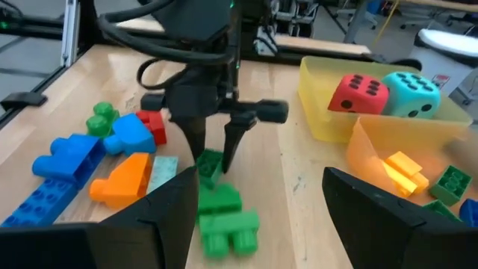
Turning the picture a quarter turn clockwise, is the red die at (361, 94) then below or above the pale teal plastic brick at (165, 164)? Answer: Below
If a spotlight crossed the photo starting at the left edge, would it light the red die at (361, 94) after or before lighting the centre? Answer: After
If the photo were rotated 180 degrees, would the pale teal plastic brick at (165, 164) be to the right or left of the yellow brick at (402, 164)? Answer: Right
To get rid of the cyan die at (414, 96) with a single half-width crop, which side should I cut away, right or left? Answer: Right
